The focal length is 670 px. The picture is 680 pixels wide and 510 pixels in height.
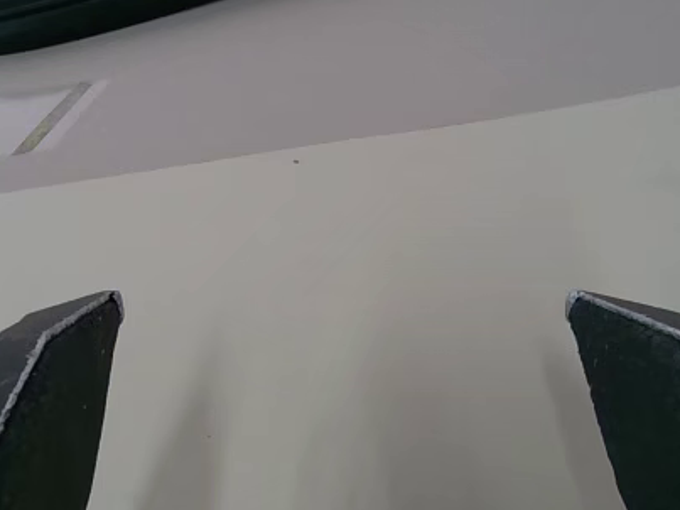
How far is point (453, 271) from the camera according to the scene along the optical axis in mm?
154

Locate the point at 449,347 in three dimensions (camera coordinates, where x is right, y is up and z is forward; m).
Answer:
(0.022, -0.019, 0.138)

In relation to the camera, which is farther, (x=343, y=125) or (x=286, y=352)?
(x=343, y=125)

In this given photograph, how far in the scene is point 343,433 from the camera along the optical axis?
12.7cm

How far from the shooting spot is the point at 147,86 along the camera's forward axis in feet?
0.89

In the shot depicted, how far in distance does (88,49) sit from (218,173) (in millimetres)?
158

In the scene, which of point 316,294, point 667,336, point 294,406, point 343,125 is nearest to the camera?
point 667,336

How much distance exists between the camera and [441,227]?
0.17 m

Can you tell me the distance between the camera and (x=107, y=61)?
11.90 inches

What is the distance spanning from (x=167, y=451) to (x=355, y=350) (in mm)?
44

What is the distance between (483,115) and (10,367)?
0.17 meters

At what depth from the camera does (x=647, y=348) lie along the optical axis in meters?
0.08

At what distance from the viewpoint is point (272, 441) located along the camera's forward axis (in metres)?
0.13

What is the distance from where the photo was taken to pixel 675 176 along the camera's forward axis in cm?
16.5

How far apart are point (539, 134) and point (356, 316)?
81 mm

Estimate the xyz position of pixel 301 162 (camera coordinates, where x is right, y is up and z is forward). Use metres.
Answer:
(-0.012, 0.028, 0.203)

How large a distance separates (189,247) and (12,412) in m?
0.12

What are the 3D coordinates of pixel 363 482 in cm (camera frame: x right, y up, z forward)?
(0.4, -4.1, 11.9)

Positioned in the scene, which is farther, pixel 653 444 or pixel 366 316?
pixel 366 316

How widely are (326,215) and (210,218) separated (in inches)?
1.38

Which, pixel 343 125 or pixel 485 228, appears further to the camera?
pixel 343 125

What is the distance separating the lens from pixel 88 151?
0.786 ft

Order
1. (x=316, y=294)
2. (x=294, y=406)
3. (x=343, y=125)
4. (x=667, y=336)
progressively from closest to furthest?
(x=667, y=336)
(x=294, y=406)
(x=316, y=294)
(x=343, y=125)
